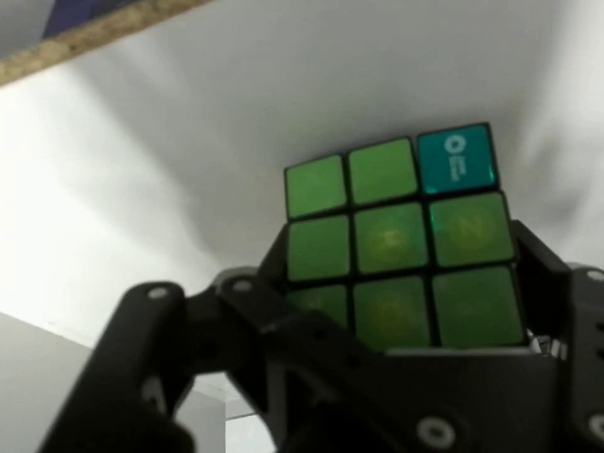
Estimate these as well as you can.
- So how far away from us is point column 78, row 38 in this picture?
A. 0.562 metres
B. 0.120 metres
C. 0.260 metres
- B
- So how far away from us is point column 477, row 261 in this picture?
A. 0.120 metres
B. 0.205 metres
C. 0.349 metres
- A
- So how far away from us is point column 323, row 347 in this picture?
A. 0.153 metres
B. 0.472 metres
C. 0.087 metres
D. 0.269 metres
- C
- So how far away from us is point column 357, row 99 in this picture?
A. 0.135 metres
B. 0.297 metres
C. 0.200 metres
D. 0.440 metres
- A
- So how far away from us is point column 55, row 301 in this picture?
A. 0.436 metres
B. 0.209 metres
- B
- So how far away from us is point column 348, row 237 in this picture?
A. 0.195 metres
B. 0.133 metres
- B
